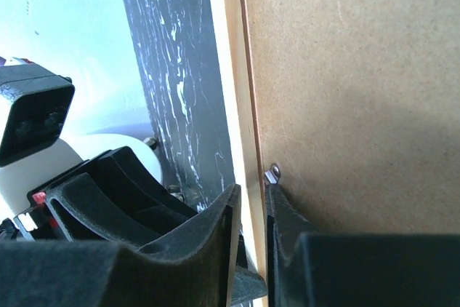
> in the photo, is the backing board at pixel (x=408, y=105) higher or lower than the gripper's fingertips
Higher.
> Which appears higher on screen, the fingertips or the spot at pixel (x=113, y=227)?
The fingertips.
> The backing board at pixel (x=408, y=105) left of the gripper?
Nope.
